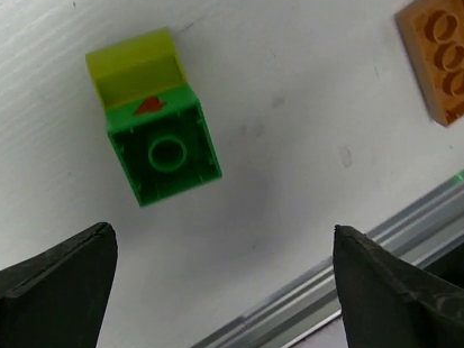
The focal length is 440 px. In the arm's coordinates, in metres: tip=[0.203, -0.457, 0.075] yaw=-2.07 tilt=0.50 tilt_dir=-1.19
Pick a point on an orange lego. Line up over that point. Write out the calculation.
Orange lego: at (446, 46)
Spot straight below the gripper: (182, 159)
Error right in the picture ~ 0.122 m
Error up in the picture ~ 0.045 m
Picture right, in the arm's axes = (cos(yaw), sin(yaw)) = (cos(-2.07), sin(-2.07)) = (-0.479, -0.878)
Picture up, in the arm's axes = (-sin(yaw), cos(yaw)) = (0.878, -0.479)
Move = error right * picture right + error up * picture up = 0.122 * (-0.479, -0.878) + 0.045 * (0.878, -0.479) = (-0.019, -0.129) m
Goal = tip + move = (0.203, -0.457) + (-0.019, -0.129) = (0.184, -0.586) m
Distance to move = sqrt((-0.019)**2 + (-0.129)**2) = 0.130 m
Lined up already (within 0.02 m)? 0.130 >= 0.02, so no
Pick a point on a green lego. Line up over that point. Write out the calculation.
Green lego: at (163, 153)
Spot straight below the gripper: (182, 159)
Error right in the picture ~ -0.014 m
Error up in the picture ~ 0.021 m
Picture right, in the arm's axes = (cos(yaw), sin(yaw)) = (cos(-2.07), sin(-2.07)) = (-0.479, -0.878)
Picture up, in the arm's axes = (-sin(yaw), cos(yaw)) = (0.878, -0.479)
Move = error right * picture right + error up * picture up = -0.014 * (-0.479, -0.878) + 0.021 * (0.878, -0.479) = (0.025, 0.002) m
Goal = tip + move = (0.203, -0.457) + (0.025, 0.002) = (0.228, -0.455) m
Distance to move = sqrt(0.025**2 + 0.002**2) = 0.025 m
Lined up already (within 0.02 m)? 0.025 >= 0.02, so no
